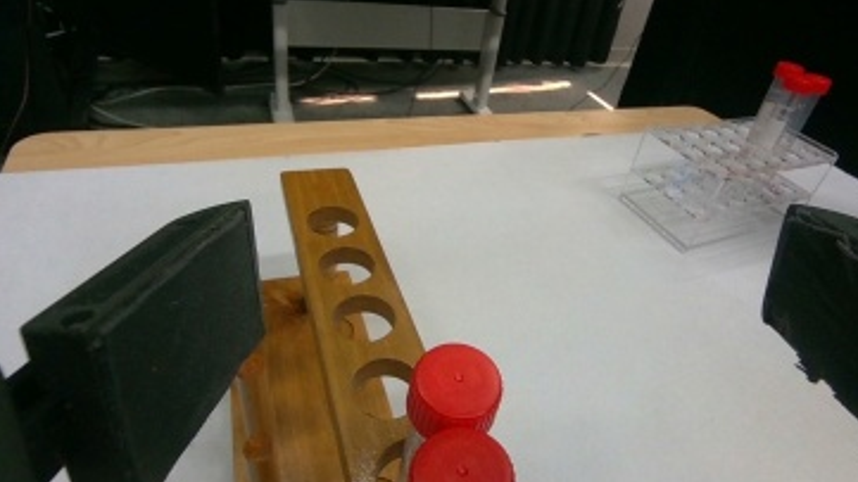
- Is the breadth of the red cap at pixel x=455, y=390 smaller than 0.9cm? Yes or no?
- no
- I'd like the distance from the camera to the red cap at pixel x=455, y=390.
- about 0.114m
